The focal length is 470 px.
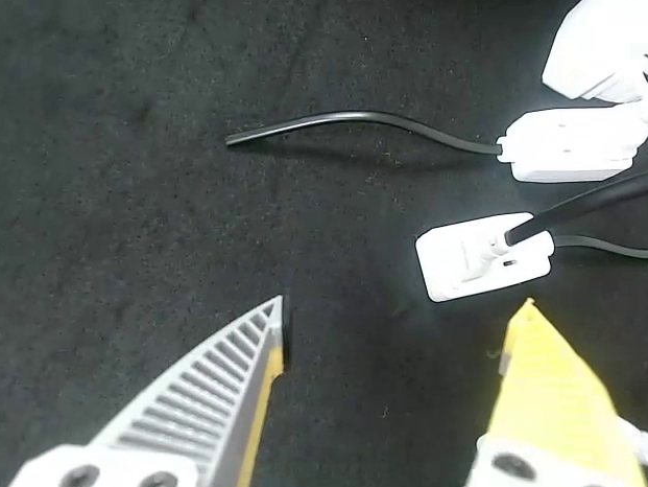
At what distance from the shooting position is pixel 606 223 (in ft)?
0.743

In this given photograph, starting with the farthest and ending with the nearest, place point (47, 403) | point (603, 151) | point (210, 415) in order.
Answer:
point (603, 151) → point (47, 403) → point (210, 415)

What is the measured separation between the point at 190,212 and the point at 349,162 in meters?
0.073

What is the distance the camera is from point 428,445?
19.6 cm

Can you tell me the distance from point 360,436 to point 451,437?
3.8cm

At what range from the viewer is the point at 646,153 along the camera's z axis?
0.777 feet

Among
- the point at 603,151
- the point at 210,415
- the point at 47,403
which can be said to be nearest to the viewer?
the point at 210,415

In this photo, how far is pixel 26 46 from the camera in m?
0.202

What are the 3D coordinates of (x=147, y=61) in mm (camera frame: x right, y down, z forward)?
(-78, -80, 208)

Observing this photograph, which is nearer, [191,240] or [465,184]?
[191,240]

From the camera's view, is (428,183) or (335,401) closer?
(335,401)

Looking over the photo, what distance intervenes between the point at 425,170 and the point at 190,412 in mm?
161

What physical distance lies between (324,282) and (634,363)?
144 mm

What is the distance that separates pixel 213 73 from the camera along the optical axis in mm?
211

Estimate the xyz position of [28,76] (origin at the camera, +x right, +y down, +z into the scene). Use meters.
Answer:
(-0.126, -0.071, 0.200)

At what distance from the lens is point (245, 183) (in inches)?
8.03

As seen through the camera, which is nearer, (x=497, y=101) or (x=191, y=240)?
(x=191, y=240)

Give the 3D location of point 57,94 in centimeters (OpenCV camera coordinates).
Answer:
(-11.4, -6.3, 20.0)

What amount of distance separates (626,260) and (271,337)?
18.9cm

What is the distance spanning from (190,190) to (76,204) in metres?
0.046

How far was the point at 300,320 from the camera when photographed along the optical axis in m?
0.197

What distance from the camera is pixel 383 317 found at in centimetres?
20.2

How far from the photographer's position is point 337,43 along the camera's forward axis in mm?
222
